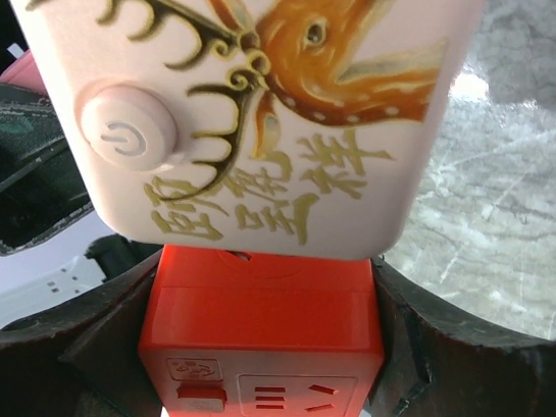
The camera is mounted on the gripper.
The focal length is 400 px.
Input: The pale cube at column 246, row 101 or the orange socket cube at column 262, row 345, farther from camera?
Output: the orange socket cube
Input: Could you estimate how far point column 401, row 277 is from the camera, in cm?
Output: 10.8 centimeters
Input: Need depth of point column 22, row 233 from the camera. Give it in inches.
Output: 5.8 inches
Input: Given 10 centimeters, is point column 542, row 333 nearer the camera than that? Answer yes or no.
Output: no
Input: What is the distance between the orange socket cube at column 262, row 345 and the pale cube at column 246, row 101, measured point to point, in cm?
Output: 5.8 centimeters
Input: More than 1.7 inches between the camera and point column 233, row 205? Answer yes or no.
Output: yes
